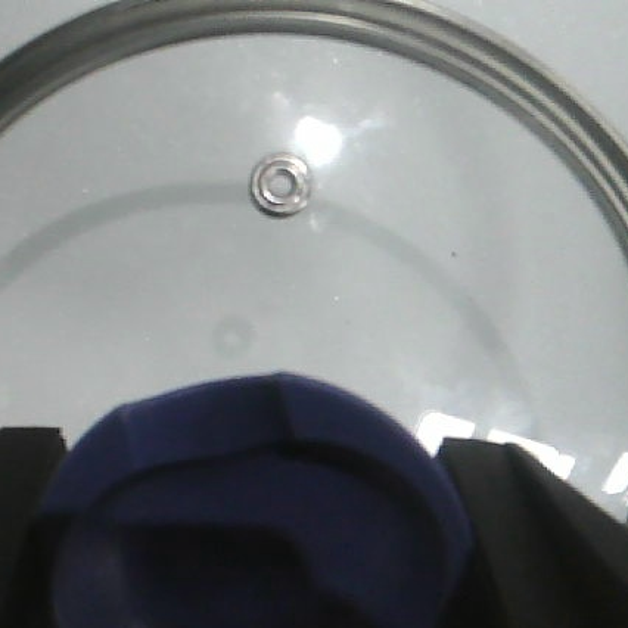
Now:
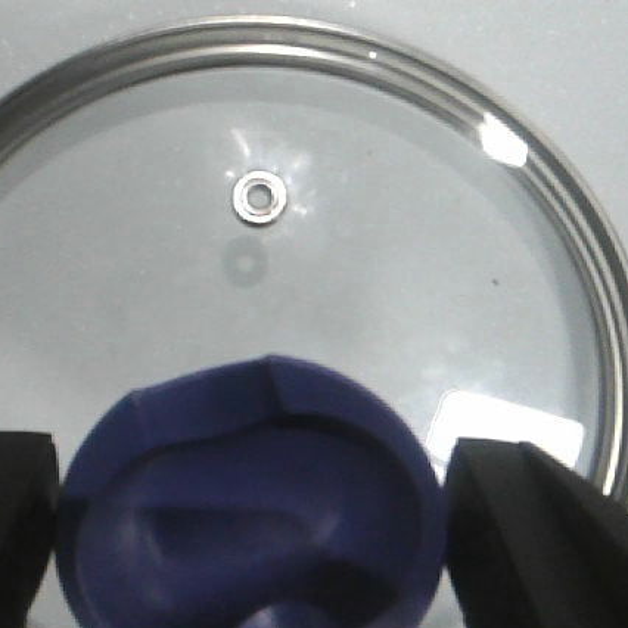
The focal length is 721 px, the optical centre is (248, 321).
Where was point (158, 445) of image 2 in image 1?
moved
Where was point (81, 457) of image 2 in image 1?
moved
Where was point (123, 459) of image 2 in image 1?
moved
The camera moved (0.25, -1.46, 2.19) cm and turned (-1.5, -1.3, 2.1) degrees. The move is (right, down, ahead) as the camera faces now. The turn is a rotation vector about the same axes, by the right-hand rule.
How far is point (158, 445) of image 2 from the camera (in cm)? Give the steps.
Same point in image 1: it moved, so can't triangulate
Estimated depth ≈ 11.2 cm
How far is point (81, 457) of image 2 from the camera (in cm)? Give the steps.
Same point in image 1: it moved, so can't triangulate
Estimated depth ≈ 11.1 cm
